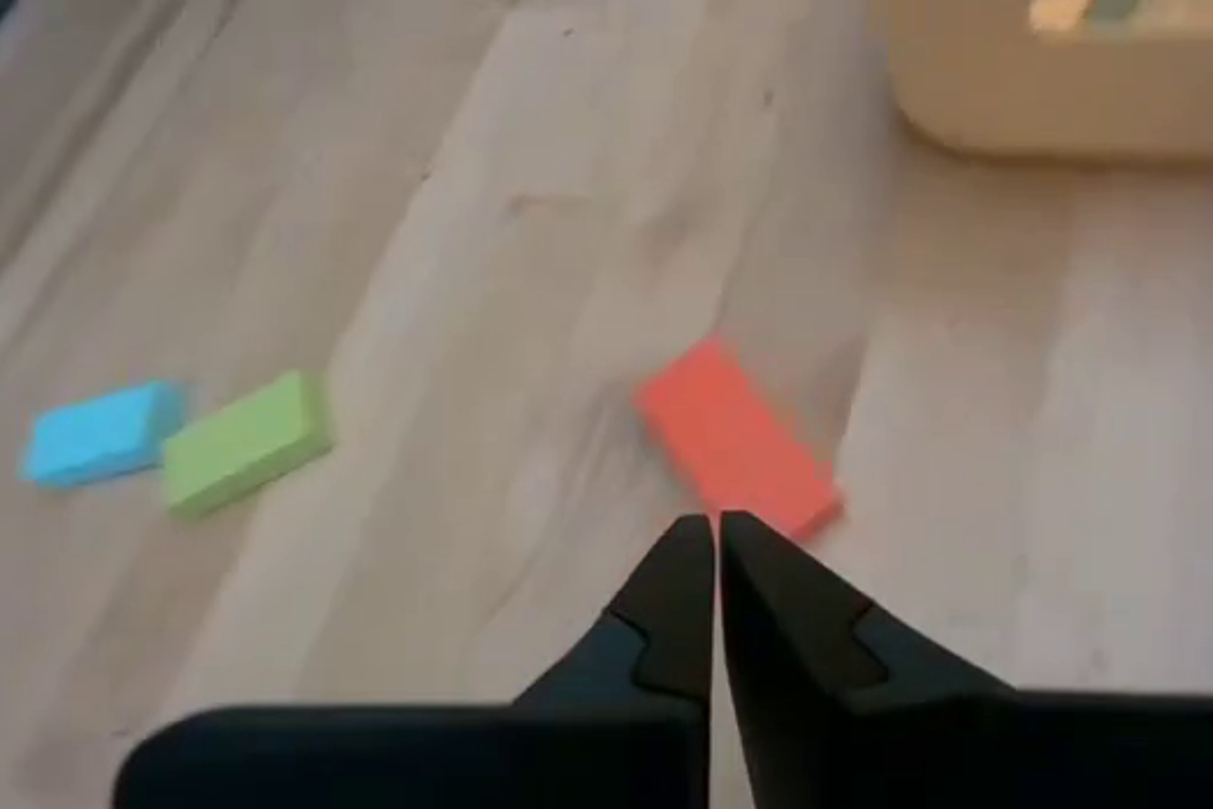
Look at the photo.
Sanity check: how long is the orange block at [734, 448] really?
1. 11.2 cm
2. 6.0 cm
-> 2.
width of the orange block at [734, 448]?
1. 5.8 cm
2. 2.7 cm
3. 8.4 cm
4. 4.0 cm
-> 2.
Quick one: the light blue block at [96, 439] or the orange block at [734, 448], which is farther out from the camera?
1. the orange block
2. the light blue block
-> 2.
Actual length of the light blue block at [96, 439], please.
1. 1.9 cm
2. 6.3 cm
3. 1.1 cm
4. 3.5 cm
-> 2.
